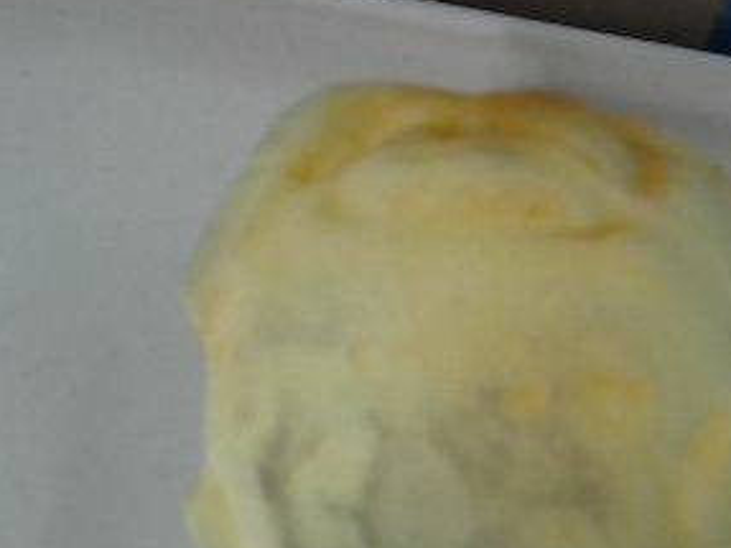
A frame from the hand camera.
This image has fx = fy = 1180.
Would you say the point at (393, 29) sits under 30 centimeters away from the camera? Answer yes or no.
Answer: yes
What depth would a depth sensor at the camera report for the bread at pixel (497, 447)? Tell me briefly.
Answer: The bread at pixel (497, 447) sits about 12.0 centimeters away.
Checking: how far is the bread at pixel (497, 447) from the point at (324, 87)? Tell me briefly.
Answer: Close to 7.4 centimeters.
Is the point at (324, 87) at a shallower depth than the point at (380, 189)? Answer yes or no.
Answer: no
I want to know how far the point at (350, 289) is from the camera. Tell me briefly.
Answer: It's about 12.6 centimeters away.
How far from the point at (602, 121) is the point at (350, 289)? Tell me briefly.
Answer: My estimate is 3.8 centimeters.
